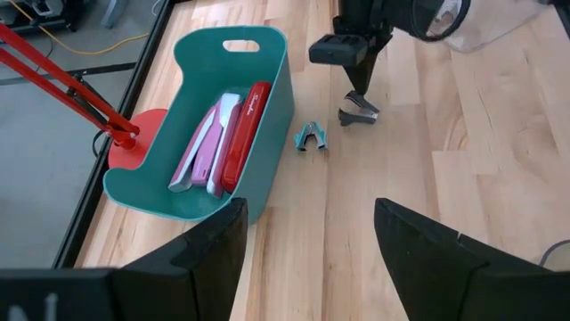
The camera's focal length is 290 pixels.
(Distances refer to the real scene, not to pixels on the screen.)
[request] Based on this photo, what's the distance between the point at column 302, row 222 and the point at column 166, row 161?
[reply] About 219 millimetres.
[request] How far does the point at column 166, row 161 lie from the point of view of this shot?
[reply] About 425 millimetres.
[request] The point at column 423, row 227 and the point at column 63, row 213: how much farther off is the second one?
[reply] About 1560 millimetres.
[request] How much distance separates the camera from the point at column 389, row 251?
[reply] About 93 millimetres.
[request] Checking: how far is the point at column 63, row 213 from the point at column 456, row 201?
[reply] About 1987 millimetres.
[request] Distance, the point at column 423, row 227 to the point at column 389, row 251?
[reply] About 18 millimetres.
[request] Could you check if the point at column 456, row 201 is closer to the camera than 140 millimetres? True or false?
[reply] False.
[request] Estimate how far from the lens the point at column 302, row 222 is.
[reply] About 380 millimetres.
